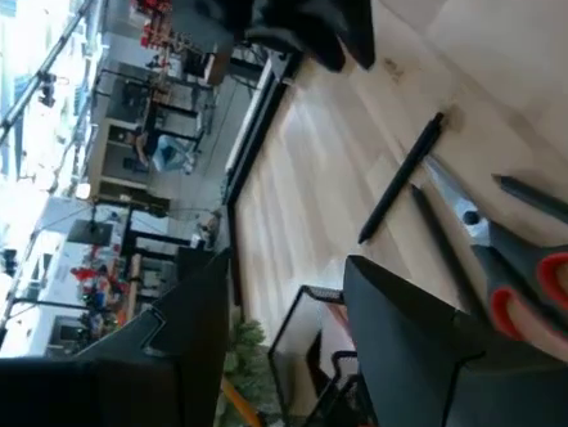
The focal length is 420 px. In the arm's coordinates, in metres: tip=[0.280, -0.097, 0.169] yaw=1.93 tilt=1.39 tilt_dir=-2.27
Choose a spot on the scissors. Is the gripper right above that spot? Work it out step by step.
Scissors: at (521, 265)
Spot straight below the gripper: right of the picture
Error right in the picture ≈ -0.058 m
Error up in the picture ≈ 0.074 m
Picture right, in the arm's axes = (cos(yaw), sin(yaw)) = (cos(1.93), sin(1.93)) = (-0.352, 0.936)
Picture up, in the arm's axes = (-sin(yaw), cos(yaw)) = (-0.936, -0.352)
Move = error right × picture right + error up × picture up = -0.058 × (-0.352, 0.936) + 0.074 × (-0.936, -0.352) = (-0.049, -0.080) m
New position = tip + move = (0.280, -0.097) + (-0.049, -0.080) = (0.231, -0.177) m
Length of the move = √((-0.049)² + (-0.080)²) = 0.094 m
Lined up (within 0.02 m)? 0.094 ≥ 0.02, so no
